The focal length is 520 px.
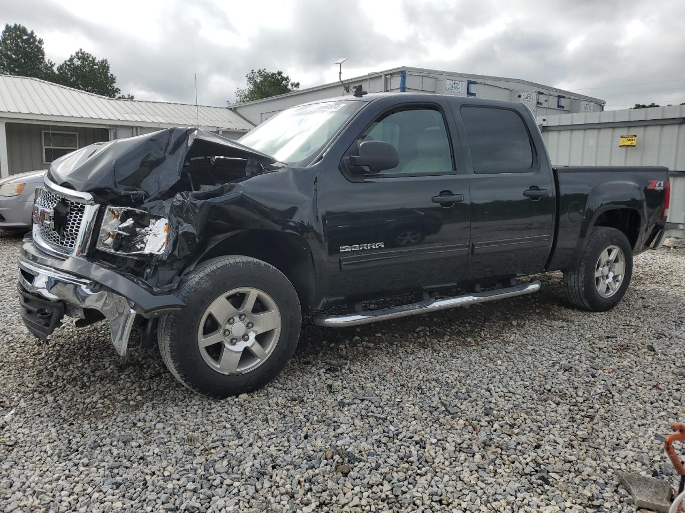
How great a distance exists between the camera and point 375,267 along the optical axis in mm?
3611

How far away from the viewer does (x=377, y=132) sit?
372cm

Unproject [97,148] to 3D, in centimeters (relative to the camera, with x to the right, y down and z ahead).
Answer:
(-149, -66, 316)

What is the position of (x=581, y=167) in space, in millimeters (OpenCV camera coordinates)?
(2199, -818, 4770)

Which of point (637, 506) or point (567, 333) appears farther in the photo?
point (567, 333)

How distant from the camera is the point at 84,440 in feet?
8.77

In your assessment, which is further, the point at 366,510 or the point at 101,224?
the point at 101,224

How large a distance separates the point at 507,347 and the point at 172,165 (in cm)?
287

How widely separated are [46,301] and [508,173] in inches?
136

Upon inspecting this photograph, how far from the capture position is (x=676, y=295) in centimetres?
597

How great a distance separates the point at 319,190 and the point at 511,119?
7.03 feet

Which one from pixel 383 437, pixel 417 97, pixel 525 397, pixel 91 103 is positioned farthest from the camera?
pixel 91 103

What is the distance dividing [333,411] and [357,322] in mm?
650

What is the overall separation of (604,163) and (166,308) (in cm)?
1041

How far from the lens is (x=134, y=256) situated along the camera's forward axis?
2.86 m

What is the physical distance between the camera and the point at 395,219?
3623 mm

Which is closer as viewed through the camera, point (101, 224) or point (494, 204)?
point (101, 224)

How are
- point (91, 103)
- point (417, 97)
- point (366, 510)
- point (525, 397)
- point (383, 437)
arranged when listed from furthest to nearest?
point (91, 103) → point (417, 97) → point (525, 397) → point (383, 437) → point (366, 510)

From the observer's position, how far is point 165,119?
17.9 metres

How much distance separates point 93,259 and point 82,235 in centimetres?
14

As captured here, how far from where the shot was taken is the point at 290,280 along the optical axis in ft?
11.5

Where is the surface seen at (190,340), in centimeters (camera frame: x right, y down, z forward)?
(-84, 46, 288)

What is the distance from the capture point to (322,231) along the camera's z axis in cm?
335
